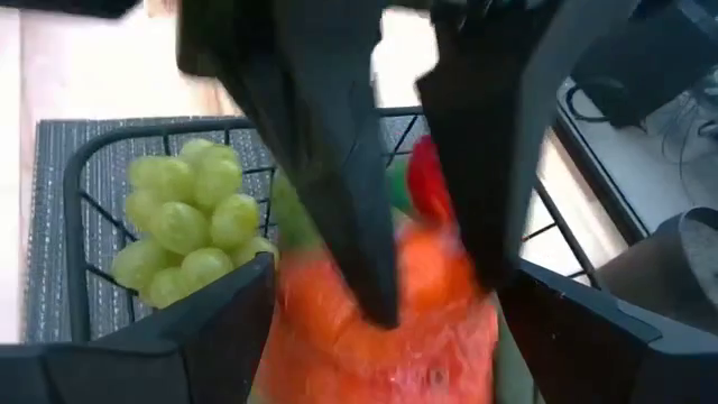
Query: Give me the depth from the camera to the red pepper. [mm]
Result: 116
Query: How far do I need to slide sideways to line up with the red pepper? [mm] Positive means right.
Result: 11
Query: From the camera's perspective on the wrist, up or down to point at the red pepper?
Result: up
